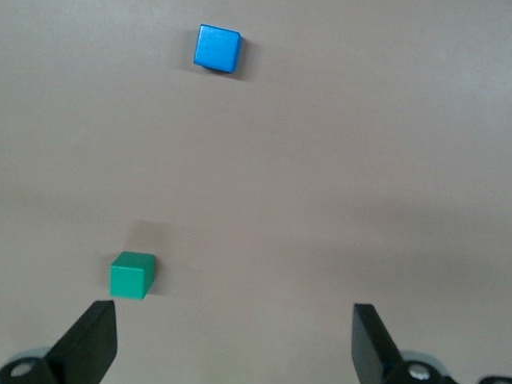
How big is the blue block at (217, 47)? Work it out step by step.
Real span ≈ 5.1 cm
Opposite edges: (213, 69), (222, 28)
Span in pixels = sqrt((222 - 213)^2 + (69 - 28)^2) = 42 px
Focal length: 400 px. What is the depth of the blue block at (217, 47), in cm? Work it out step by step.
Distance from the camera = focal length * real span / span in pixels = 400 * 5.1 / 42 = 48.6 cm
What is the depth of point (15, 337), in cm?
64.6
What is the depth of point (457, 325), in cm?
62.7
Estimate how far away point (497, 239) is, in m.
0.598
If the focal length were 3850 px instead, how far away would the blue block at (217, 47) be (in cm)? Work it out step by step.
Distance from the camera = focal length * real span / span in pixels = 3850 * 5.1 / 42 = 467.5 cm
